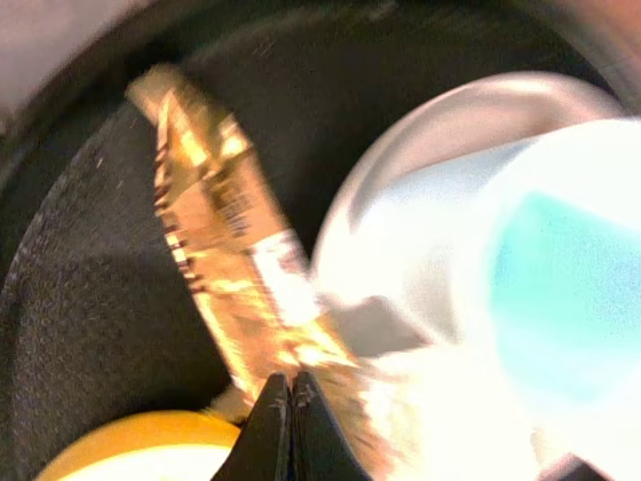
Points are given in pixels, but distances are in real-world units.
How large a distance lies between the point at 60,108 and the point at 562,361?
17.2 centimetres

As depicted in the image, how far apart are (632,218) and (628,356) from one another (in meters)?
0.038

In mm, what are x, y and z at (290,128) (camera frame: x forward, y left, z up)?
(174, 12, 45)

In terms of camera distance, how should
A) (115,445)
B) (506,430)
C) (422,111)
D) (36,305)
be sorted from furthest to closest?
(506,430), (422,111), (36,305), (115,445)

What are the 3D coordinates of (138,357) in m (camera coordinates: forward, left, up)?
(0.164, 0.071, -0.045)

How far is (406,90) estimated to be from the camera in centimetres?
19.0

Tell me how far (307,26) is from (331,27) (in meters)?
0.010

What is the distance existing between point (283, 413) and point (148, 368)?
113 mm

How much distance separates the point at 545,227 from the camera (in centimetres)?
13.8

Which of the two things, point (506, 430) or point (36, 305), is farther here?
point (506, 430)

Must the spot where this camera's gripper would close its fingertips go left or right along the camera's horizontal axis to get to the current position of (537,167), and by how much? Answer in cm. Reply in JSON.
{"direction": "right", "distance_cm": 6.3}

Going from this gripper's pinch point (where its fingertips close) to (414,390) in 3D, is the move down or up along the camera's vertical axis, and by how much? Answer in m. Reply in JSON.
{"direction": "down", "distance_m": 0.030}

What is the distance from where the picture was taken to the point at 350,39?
0.178 meters

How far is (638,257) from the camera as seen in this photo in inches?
4.94

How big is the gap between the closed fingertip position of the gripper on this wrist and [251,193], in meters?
0.073

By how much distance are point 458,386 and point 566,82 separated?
5.87 inches

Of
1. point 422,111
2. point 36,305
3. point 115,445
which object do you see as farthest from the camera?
point 422,111

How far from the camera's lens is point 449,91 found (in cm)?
19.8

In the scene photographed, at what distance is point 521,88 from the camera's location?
0.196 m

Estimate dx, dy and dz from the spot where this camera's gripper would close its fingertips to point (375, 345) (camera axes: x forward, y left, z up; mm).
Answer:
(89, -29, -10)

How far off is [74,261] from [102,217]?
0.019m

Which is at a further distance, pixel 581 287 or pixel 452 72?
pixel 452 72

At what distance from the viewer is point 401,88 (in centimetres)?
18.9

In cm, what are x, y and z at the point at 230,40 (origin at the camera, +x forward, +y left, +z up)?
(16.0, 3.4, 7.4)

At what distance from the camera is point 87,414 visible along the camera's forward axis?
0.522ft

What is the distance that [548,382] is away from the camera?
12.6 centimetres
